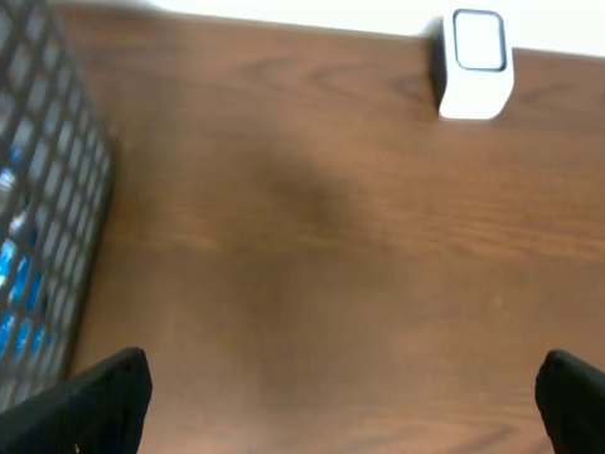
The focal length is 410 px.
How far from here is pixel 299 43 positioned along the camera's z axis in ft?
1.87

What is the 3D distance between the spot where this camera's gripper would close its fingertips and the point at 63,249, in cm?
30.0

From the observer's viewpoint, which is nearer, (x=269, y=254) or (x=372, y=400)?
(x=372, y=400)

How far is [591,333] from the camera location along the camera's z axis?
42.7cm

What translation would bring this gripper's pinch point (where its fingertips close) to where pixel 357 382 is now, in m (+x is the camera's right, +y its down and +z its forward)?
(0.045, 0.117, 0.297)

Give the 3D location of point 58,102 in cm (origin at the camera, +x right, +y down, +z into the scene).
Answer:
(-17.0, -8.7, 30.2)

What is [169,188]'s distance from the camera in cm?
46.1

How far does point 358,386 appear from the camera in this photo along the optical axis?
1.282 feet

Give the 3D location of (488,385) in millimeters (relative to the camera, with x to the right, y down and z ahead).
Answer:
(189, 161, 398)

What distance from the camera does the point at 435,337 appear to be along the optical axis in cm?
41.5

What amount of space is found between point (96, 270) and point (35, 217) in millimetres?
148

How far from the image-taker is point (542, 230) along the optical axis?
476 millimetres

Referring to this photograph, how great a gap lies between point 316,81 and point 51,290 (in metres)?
0.39

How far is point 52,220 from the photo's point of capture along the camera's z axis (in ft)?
1.00

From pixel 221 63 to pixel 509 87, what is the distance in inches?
14.49

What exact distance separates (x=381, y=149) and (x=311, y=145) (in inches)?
3.42

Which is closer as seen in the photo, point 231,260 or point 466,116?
point 231,260

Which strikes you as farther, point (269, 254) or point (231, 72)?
point (231, 72)

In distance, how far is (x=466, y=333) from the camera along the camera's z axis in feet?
1.37

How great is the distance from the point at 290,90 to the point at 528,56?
38.0 centimetres

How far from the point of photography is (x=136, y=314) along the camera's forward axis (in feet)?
1.32

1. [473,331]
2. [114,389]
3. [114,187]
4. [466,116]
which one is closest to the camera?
[114,389]

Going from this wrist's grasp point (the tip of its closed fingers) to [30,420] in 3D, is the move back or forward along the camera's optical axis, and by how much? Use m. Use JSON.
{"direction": "back", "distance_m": 0.026}

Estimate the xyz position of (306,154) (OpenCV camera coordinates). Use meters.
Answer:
(0.007, -0.087, 0.494)

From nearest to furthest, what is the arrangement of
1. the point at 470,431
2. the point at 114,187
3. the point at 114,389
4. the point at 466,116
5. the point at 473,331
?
the point at 114,389 < the point at 470,431 < the point at 473,331 < the point at 114,187 < the point at 466,116

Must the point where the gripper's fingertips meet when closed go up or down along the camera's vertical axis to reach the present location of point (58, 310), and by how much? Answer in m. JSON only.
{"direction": "down", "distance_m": 0.031}

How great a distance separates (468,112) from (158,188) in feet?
1.29
